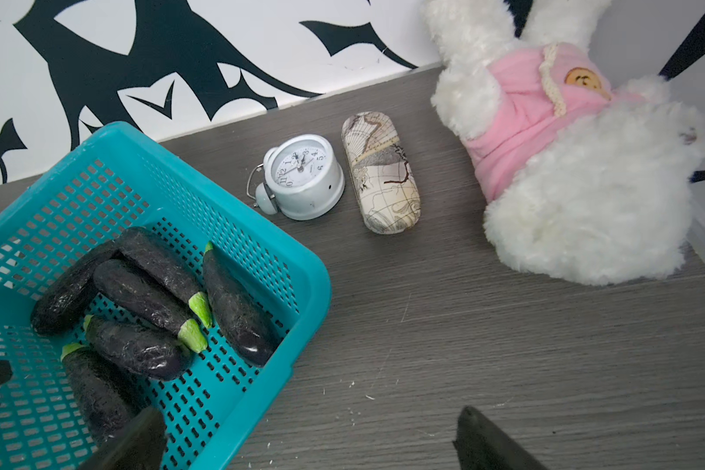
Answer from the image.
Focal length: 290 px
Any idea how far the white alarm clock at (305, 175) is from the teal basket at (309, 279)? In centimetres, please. 15.8 cm.
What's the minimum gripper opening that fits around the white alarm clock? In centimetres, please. 9.7 cm.
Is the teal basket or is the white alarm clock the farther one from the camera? The white alarm clock.
